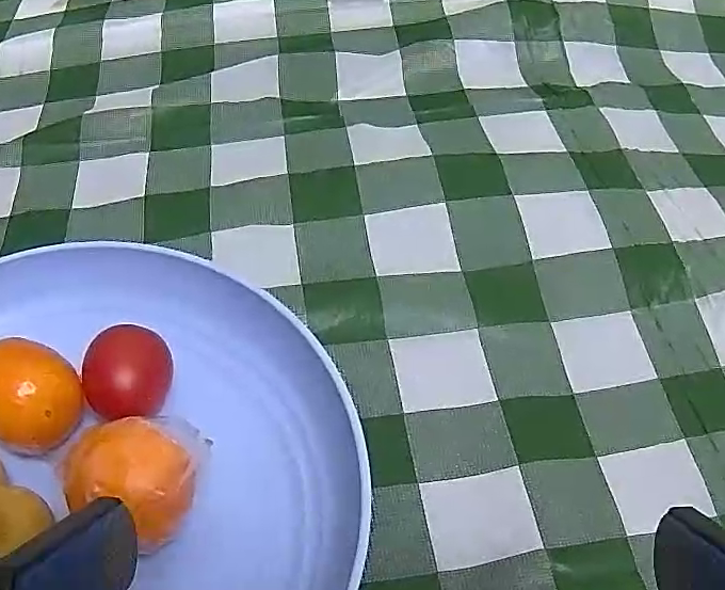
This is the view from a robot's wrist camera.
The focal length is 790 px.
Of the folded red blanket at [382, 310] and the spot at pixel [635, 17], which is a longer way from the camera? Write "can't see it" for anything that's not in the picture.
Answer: can't see it
How far from the camera would you say the spot at pixel [640, 93] is? A rough figure will do.
Answer: 381 mm.
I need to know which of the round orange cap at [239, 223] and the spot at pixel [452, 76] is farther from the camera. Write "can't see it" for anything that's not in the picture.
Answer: can't see it
please estimate depth for the tomato at [128, 370]
A rough figure will do. Write "can't see it" for anything that's not in the picture.
Answer: 241 mm.
